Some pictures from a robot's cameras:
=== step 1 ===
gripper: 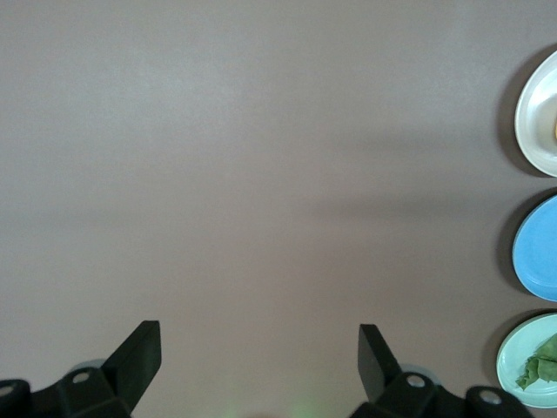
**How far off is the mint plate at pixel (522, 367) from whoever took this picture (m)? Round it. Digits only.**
0.61

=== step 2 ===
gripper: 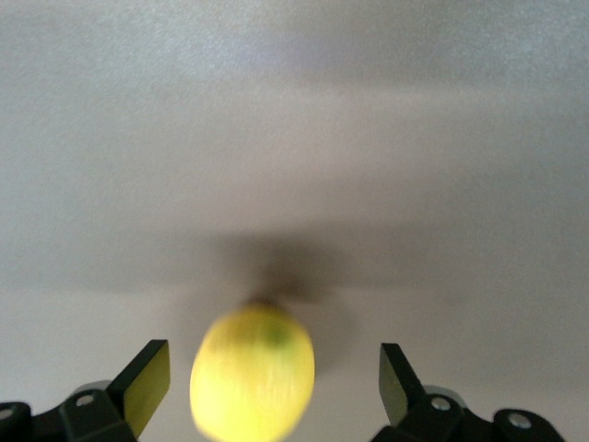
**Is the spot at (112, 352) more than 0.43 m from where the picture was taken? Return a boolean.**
false

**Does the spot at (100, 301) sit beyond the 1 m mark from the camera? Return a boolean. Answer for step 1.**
false

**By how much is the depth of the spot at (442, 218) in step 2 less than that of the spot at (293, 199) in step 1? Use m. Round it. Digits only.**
0.38

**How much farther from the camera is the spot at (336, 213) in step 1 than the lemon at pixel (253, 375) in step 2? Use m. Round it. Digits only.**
0.40

